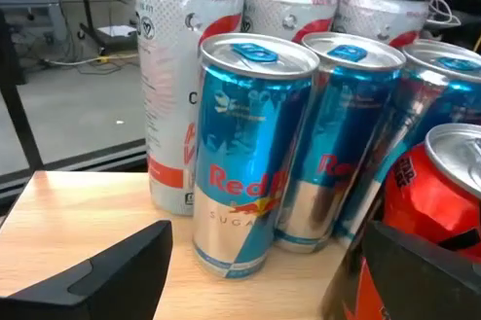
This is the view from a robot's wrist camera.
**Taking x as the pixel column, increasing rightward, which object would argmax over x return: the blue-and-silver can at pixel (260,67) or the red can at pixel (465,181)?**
the red can

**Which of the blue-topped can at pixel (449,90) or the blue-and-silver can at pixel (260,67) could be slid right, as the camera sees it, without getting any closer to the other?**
the blue-topped can

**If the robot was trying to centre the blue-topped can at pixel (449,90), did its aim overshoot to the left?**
yes

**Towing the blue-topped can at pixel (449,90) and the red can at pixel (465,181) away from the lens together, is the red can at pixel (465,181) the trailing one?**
yes

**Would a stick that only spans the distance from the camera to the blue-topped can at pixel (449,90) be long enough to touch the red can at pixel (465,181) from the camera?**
yes

